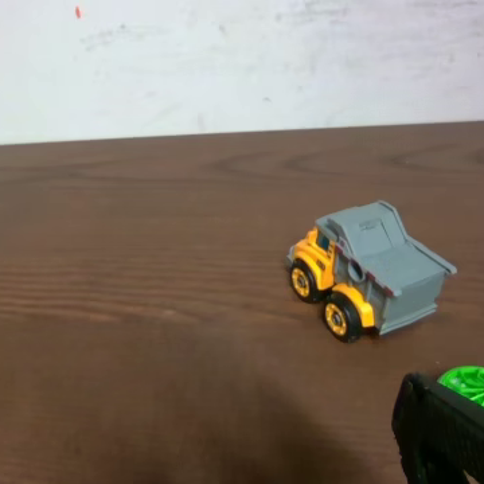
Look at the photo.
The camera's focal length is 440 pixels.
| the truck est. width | 89 millimeters. |
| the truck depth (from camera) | 266 millimeters. |
